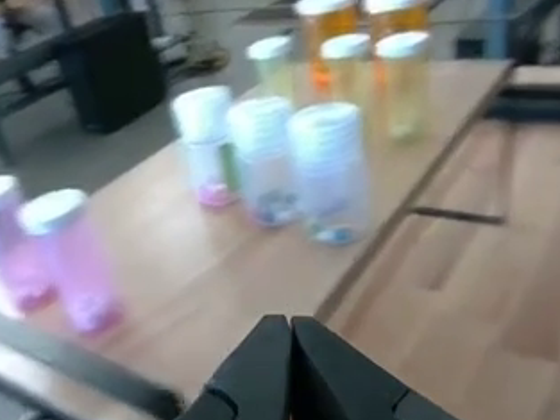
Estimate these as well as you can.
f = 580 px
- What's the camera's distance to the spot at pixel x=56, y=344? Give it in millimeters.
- about 218 mm
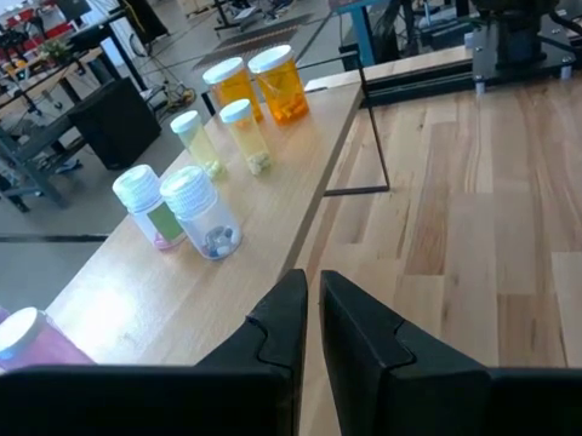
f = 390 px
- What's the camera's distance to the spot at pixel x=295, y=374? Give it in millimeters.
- about 61 mm
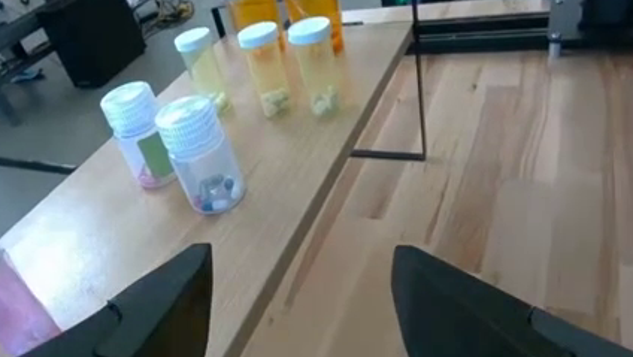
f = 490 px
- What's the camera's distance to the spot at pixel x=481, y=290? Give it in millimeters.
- about 84 mm
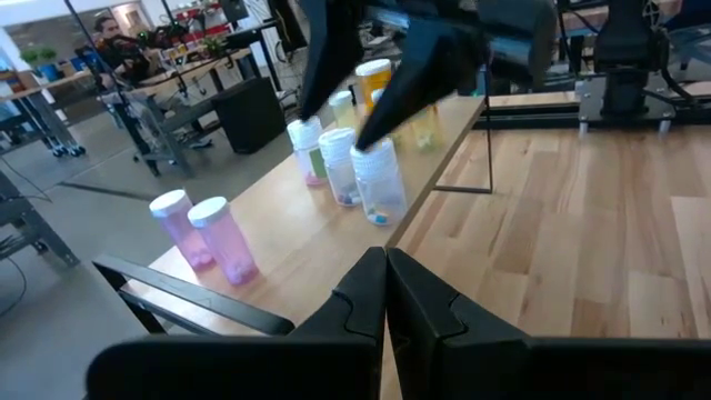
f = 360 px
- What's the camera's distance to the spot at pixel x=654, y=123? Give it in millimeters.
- about 545 mm
